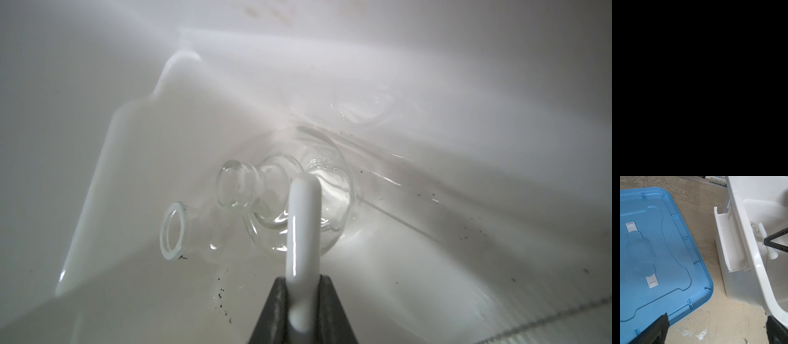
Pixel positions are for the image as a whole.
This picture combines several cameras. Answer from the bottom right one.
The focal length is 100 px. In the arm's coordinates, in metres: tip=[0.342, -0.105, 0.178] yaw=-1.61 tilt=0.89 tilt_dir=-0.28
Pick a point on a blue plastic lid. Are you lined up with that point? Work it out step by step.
Blue plastic lid: at (632, 246)
Spot straight below the gripper: (696, 314)
Error right in the picture ≈ -0.159 m
Error up in the picture ≈ 0.138 m
Picture right, in the arm's axes = (cos(yaw), sin(yaw)) = (cos(-1.61), sin(-1.61)) = (-0.039, -0.999)
Picture up, in the arm's axes = (-sin(yaw), cos(yaw)) = (0.999, -0.039)
Move = error right × picture right + error up × picture up = -0.159 × (-0.039, -0.999) + 0.138 × (0.999, -0.039) = (0.144, 0.153) m
Target = tip + move = (0.342, -0.105) + (0.144, 0.153) = (0.486, 0.048) m
Distance to move = √(0.144² + 0.153²) = 0.210 m
Lined up (within 0.02 m)? 0.210 ≥ 0.02, so no
